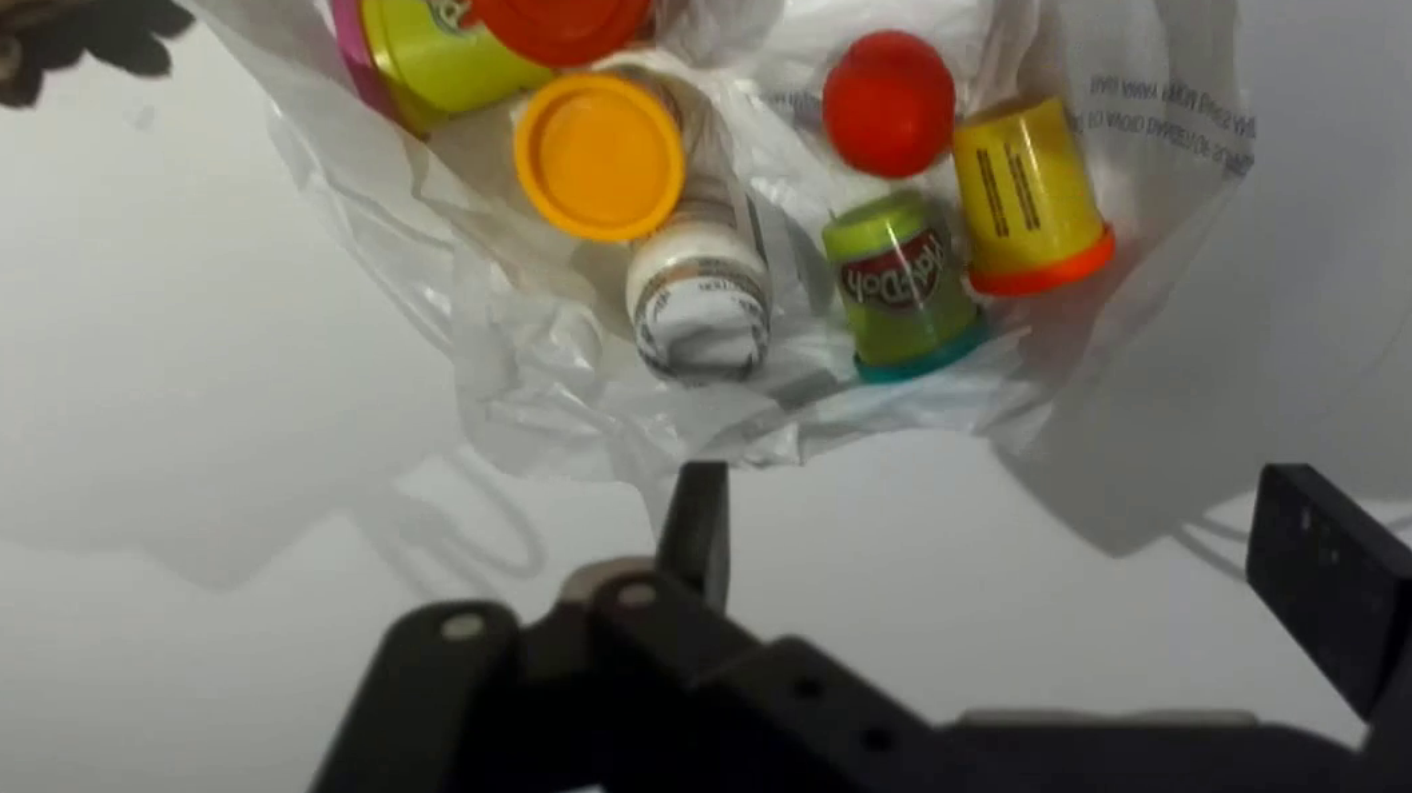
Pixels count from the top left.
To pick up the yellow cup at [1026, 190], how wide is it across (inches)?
1.7 in wide.
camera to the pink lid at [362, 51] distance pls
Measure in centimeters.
Somewhere near 28.9 cm.
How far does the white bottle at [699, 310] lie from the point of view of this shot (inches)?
Somewhere near 11.4 in.
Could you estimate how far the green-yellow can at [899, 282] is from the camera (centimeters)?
It's about 33.4 cm away.
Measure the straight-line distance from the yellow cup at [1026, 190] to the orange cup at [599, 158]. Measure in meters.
I'd say 0.136 m.
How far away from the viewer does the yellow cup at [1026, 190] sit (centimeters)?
Estimated at 31.8 cm.
